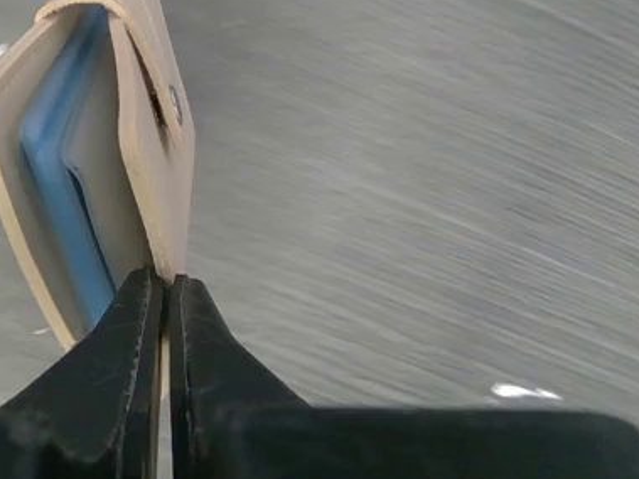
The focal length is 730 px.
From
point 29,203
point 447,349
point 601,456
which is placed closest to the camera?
point 601,456

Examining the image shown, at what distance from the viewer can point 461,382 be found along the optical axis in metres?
0.30

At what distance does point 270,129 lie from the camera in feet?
0.85

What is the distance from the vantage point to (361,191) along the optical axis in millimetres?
274

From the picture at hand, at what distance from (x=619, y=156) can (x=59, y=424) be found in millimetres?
273

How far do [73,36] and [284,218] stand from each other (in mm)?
129

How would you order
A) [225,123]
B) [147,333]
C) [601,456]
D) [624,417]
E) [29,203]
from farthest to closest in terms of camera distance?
[624,417]
[225,123]
[29,203]
[147,333]
[601,456]

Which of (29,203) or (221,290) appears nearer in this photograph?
(29,203)

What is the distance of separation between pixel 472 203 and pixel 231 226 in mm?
92

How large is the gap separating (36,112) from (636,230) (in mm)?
250

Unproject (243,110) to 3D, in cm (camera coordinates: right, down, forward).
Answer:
(-2.7, -4.6, 25.7)

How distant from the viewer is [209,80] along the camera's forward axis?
0.25 meters

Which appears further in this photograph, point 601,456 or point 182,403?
point 182,403

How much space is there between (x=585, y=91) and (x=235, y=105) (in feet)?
0.44

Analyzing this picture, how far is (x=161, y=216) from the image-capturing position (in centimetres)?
13.7

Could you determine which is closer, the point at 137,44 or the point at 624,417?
the point at 137,44

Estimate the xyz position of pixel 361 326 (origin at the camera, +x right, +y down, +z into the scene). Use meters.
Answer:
(0.014, 0.032, 0.281)

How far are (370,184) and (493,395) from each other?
3.81 inches

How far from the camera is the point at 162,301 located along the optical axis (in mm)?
127

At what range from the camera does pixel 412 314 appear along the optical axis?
0.29 metres

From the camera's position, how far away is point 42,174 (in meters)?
0.13

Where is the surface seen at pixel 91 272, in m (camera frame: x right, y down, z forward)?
(-0.045, 0.007, 0.139)

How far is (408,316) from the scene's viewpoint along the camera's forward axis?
0.29m
